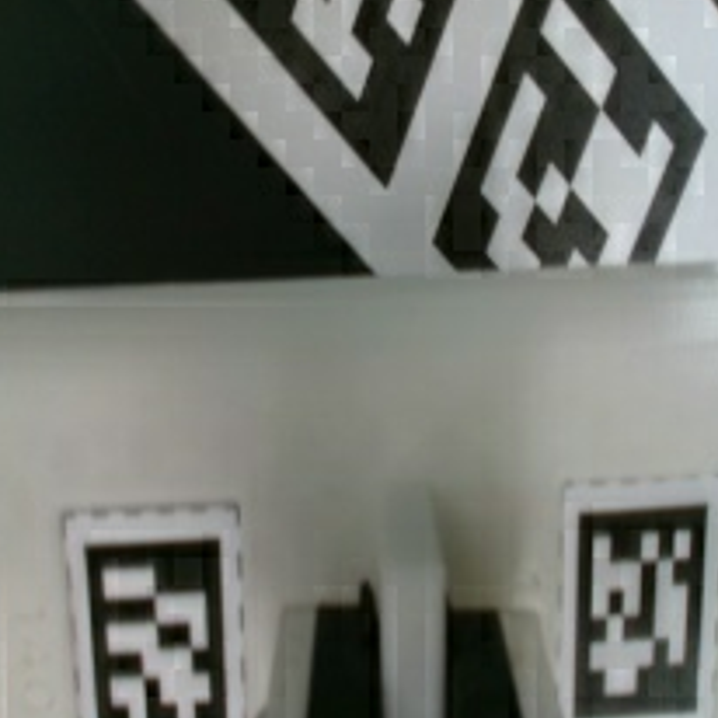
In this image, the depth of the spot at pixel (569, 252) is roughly 14 centimetres.
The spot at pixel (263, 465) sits 8 centimetres from the camera.
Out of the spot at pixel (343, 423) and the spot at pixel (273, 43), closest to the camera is the spot at pixel (343, 423).
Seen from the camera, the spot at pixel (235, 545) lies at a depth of 8 centimetres.
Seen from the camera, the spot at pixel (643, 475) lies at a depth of 8 centimetres.
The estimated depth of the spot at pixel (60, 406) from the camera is 8 centimetres.
